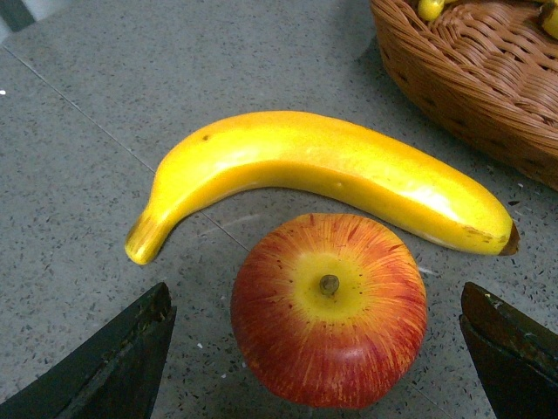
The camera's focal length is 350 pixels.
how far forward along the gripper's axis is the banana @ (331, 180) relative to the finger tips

8.4 cm

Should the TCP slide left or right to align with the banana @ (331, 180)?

Right

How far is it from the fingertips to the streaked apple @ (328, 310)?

0.9 cm

